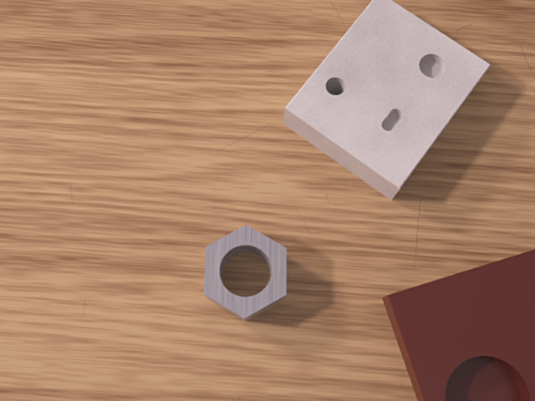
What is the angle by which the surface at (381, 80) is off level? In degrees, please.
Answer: 0
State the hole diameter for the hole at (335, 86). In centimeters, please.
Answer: 0.8
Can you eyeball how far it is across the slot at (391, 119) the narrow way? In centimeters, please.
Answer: 0.5
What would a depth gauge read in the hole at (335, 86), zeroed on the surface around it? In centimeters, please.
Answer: 1.5
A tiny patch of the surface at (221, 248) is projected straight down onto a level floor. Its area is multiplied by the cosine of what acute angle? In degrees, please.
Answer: 1
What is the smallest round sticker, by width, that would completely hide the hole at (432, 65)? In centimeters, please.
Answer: 1.1
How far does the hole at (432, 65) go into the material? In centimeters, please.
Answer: 0.5
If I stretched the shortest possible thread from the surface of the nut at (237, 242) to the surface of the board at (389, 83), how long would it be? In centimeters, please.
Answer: 4.7
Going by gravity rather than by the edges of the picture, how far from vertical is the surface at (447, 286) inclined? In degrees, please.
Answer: 90
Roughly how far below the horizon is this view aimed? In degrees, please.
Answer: 75
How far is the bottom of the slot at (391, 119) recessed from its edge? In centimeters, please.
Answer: 0.4
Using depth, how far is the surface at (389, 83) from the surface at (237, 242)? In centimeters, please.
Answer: 9.3
